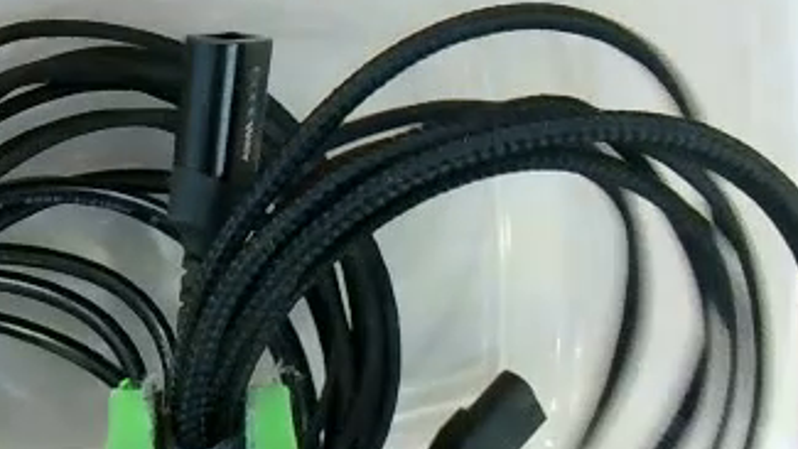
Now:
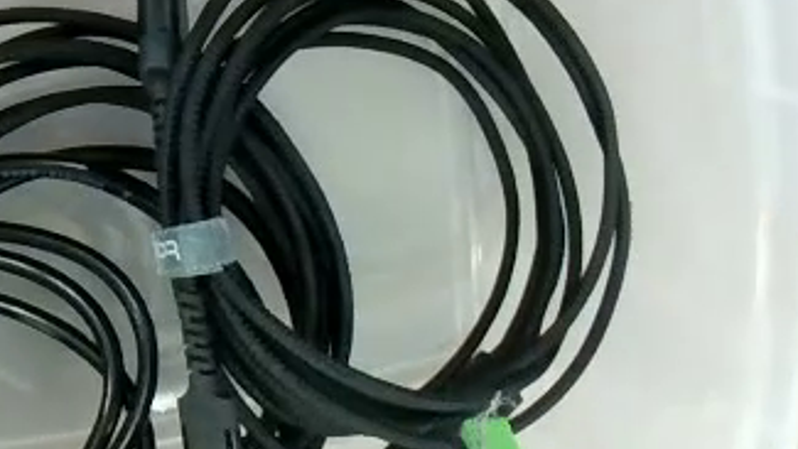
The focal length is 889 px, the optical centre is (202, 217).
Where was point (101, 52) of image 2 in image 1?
[128, 73]
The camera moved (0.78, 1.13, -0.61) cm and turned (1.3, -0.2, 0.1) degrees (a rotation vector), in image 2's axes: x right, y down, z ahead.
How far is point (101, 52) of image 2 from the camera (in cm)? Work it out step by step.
Same point in image 1: (128, 73)
Lens distortion: small
Corrected for the turn = (128, 73) rotated by (-1.3, 0.2, -0.1) degrees = (131, 94)
Disparity in y = 94 − 52 = 42 px
Pixels from centre = 94 − 217 = -123 px
Depth = (focal length × move down − pixels from centre × move ahead) / disparity = (889 × 1.13 − (-123) × (-0.61)) / 42 = (1004.57 − 75.03) / 42 = 929.54 / 42 = 22.1 cm
